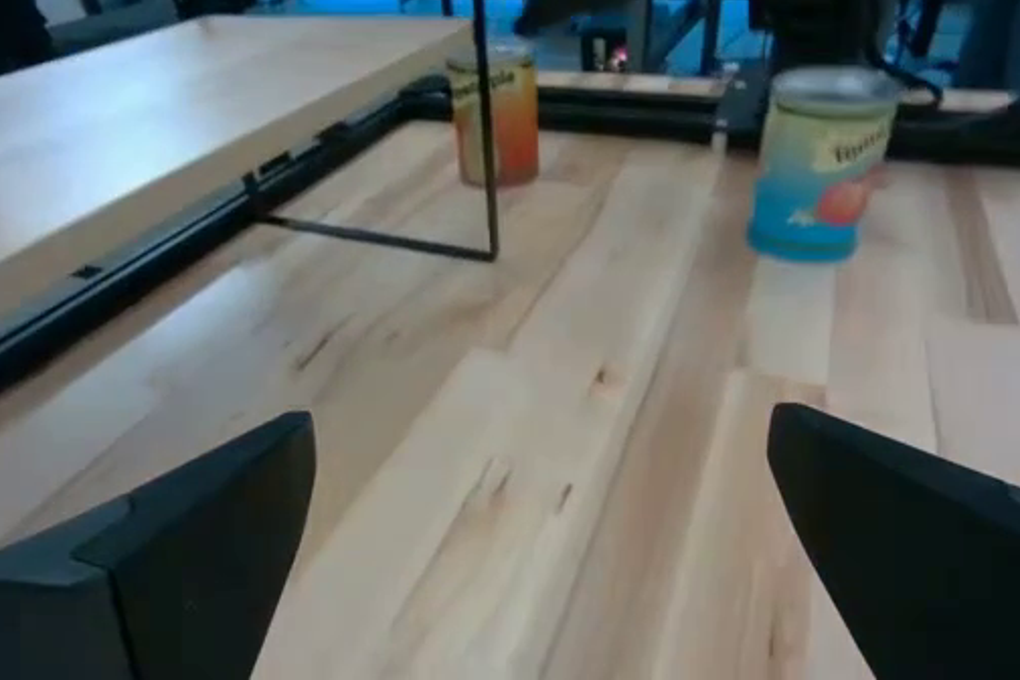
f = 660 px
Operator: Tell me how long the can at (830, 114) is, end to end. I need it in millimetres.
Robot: 110 mm
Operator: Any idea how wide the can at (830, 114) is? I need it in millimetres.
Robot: 67 mm
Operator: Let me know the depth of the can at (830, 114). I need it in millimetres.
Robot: 348 mm
